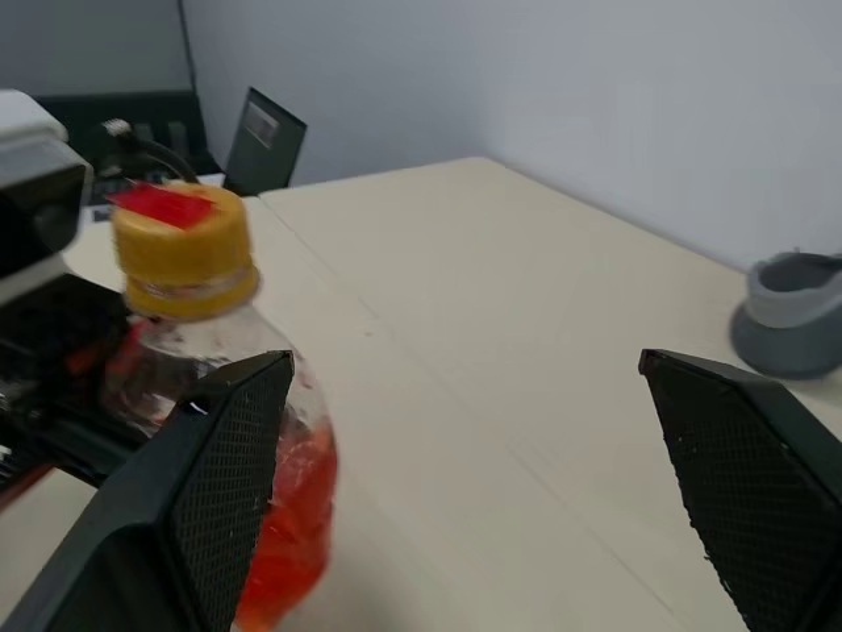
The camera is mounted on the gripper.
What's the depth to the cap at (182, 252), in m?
around 0.116 m
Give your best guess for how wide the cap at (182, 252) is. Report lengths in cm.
around 3.1 cm
